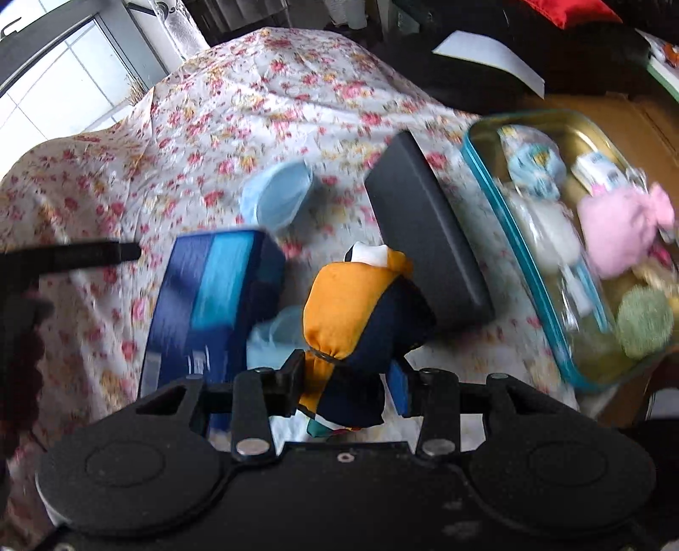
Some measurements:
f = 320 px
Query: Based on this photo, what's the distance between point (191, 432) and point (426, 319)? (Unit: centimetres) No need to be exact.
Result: 11 centimeters
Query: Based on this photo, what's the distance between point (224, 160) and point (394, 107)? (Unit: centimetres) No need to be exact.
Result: 22 centimeters
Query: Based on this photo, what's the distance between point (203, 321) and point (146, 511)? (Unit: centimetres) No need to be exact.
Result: 18 centimeters
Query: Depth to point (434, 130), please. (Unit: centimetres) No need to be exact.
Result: Maybe 31 centimeters.
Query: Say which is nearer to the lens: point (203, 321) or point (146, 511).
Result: It's point (146, 511).
